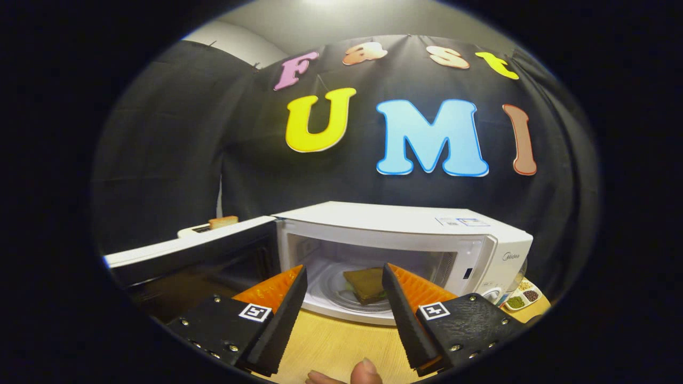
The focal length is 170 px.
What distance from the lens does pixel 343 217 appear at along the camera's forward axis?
292 millimetres

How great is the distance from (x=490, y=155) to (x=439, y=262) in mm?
408

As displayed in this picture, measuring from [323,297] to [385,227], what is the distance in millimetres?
230

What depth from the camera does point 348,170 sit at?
1.835 ft

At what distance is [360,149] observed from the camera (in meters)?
0.541

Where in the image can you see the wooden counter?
[336, 346]

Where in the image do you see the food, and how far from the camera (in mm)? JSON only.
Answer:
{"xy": [365, 284], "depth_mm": 322}

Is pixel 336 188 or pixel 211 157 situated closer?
pixel 336 188

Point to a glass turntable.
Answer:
(331,288)

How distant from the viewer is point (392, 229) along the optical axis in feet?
0.722

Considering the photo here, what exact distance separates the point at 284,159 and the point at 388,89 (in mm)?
505

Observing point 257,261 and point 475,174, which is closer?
point 257,261

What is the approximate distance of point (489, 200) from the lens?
39.7cm

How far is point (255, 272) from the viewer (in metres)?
0.208

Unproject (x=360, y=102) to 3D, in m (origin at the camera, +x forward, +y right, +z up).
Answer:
(0.538, 0.051, 0.398)

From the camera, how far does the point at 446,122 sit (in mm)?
425

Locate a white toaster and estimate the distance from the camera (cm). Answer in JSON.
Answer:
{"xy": [199, 229], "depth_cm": 36.5}

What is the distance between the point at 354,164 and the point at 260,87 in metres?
0.869

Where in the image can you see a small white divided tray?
(524, 296)

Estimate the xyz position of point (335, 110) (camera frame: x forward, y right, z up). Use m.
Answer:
(0.565, -0.038, 0.375)

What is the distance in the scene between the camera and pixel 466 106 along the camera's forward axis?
391 mm

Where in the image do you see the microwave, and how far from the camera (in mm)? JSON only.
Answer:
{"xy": [453, 240], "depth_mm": 182}

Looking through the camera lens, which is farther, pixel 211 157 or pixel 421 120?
pixel 211 157
